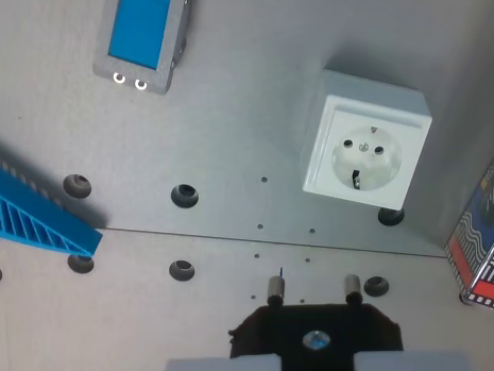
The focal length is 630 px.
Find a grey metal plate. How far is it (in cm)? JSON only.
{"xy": [456, 18], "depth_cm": 37.6}
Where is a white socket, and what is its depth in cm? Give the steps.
Position in the image: (369, 128)
Edge pixels: (353, 200), (379, 83)
Apparent span = sqrt((379 - 353)^2 + (200 - 83)^2) = 120 px
True span: about 7.2 cm
Distance = focal length * true span / apparent span = 630 * 7.2 / 120 = 37.8 cm
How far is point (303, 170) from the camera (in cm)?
38.4
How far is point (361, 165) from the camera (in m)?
0.38
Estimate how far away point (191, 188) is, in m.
0.42
